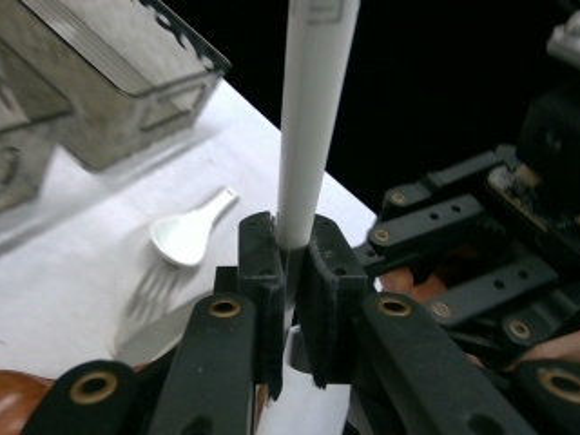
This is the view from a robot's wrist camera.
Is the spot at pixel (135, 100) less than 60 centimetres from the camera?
yes
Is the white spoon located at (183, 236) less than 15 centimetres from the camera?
no
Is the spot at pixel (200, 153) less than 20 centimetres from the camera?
no
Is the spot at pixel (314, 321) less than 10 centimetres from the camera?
yes
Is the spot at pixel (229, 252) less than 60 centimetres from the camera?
yes
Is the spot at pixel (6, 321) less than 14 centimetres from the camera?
no
